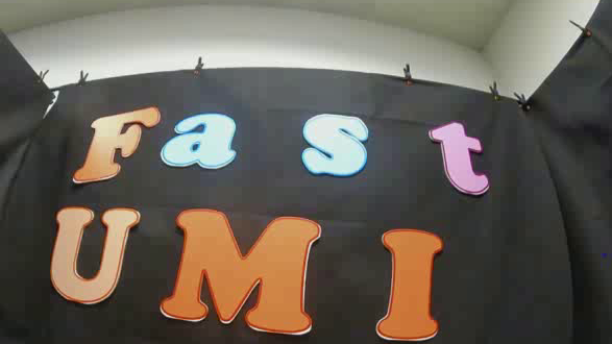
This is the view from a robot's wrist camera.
Does the point at (78, 88) sit beyond the 20 in mark from the camera?
=> yes
Tell me how far into the scene the point at (318, 343) sits, measured from the camera. In inches, please. A rough figure will do.
=> about 27 in
how far apart the point at (272, 169) and the point at (318, 343)
In inches, please. A rough figure will do.
=> about 22 in
